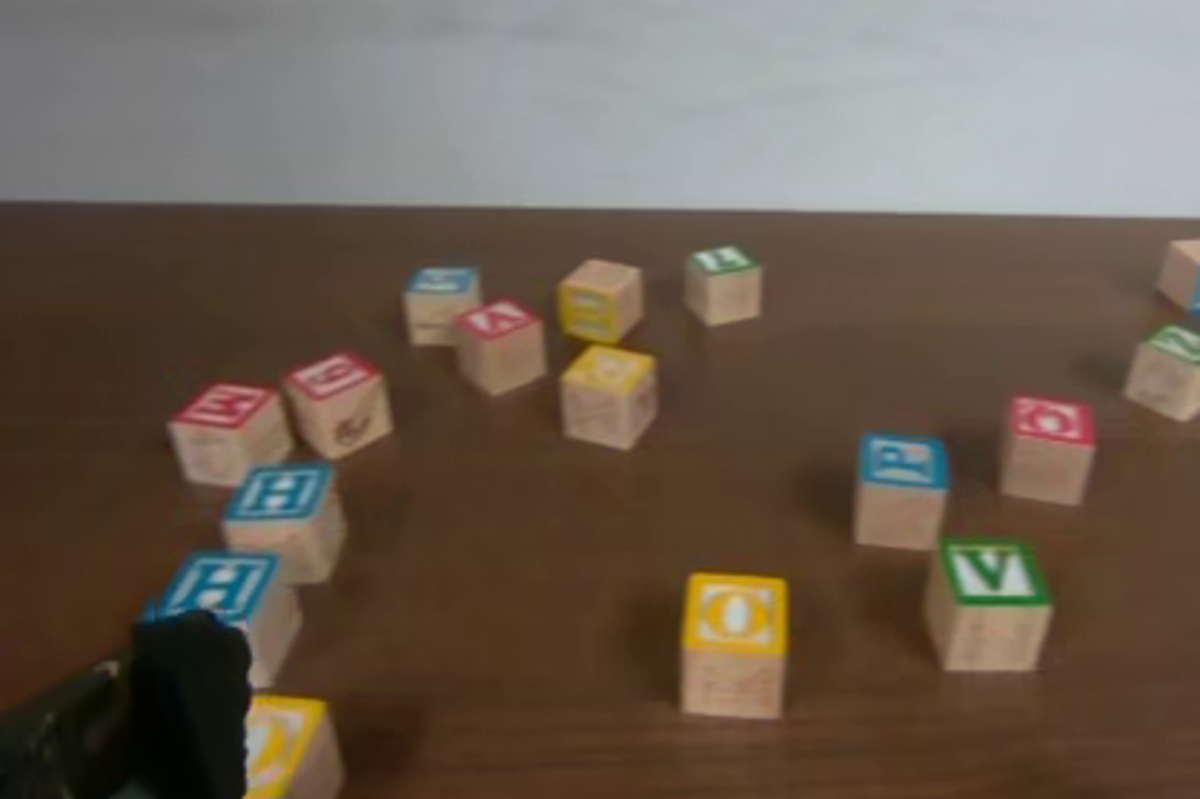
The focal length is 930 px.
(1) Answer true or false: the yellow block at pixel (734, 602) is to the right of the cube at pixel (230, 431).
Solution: true
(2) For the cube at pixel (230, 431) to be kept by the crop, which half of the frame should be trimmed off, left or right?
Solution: right
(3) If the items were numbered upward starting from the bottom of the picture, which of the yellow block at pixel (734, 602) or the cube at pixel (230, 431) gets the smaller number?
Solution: the yellow block
